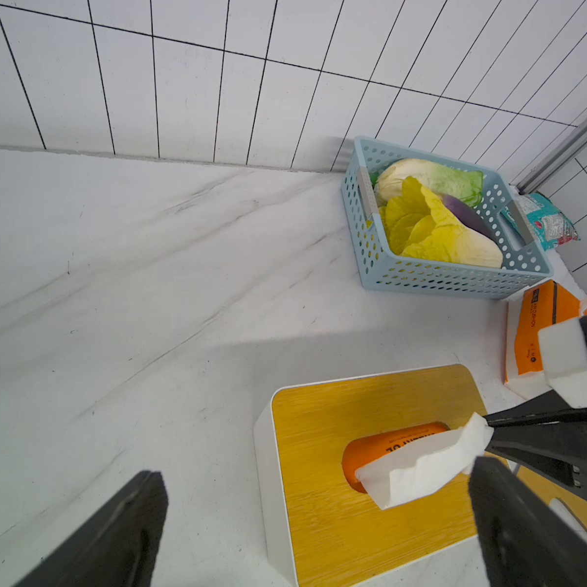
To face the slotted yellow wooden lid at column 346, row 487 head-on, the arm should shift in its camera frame down.
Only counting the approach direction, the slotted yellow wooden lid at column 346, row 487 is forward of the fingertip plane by 0.095 metres.
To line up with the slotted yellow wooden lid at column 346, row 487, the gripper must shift right.
